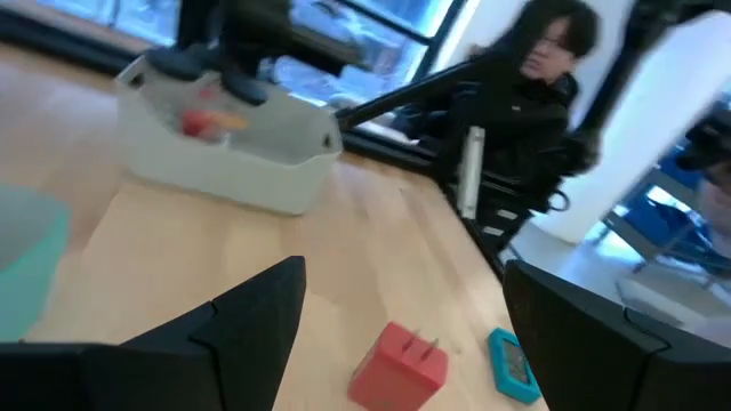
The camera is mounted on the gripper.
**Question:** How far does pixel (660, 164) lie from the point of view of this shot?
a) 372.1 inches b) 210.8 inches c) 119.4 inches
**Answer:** c

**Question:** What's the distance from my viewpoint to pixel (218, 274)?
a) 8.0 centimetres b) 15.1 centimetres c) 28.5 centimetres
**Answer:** c

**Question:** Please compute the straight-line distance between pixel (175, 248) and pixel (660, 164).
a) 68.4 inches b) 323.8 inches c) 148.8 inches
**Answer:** c

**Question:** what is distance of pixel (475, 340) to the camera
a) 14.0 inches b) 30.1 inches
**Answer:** a

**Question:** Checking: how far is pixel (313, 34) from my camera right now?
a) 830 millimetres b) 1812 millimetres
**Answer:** a

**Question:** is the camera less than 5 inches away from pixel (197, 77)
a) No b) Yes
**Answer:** a

